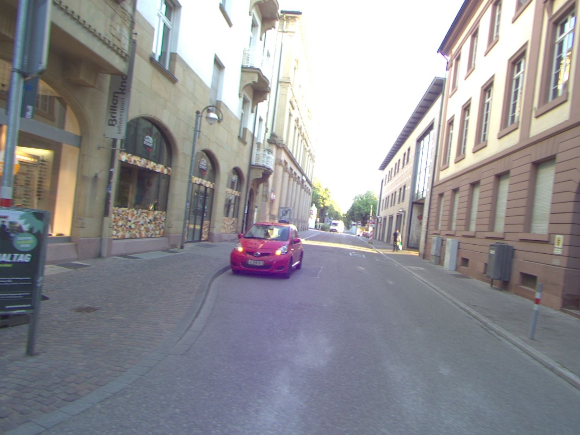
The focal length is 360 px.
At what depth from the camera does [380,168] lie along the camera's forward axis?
191ft

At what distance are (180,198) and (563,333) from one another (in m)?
11.2

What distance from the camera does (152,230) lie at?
1138 cm

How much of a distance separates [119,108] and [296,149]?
30.5m

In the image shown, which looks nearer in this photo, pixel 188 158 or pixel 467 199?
pixel 188 158

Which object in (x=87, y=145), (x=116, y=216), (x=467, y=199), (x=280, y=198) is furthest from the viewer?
(x=280, y=198)

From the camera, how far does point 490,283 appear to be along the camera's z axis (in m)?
12.6

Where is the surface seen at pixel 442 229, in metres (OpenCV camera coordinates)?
(8.69, 0.67, 19.83)

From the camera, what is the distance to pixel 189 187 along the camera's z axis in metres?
12.6

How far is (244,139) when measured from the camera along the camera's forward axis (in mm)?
19361

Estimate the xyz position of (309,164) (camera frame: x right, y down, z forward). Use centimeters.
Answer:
(282, -730, 5185)

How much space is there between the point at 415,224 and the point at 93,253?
2749 centimetres

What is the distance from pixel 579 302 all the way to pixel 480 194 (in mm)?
7009

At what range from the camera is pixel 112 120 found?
8.30m

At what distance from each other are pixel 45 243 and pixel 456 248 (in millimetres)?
16712

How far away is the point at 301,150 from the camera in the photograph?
139 ft

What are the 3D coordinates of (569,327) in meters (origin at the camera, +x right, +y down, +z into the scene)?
(5.74, 2.17, 6.93)

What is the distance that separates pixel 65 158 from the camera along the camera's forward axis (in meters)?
8.20

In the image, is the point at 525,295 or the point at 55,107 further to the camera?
the point at 525,295

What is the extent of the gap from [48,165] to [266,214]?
66.6ft

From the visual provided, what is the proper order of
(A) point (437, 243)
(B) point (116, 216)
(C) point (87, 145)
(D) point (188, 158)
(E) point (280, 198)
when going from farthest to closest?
(E) point (280, 198) → (A) point (437, 243) → (D) point (188, 158) → (B) point (116, 216) → (C) point (87, 145)

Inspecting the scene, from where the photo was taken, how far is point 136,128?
40.3ft
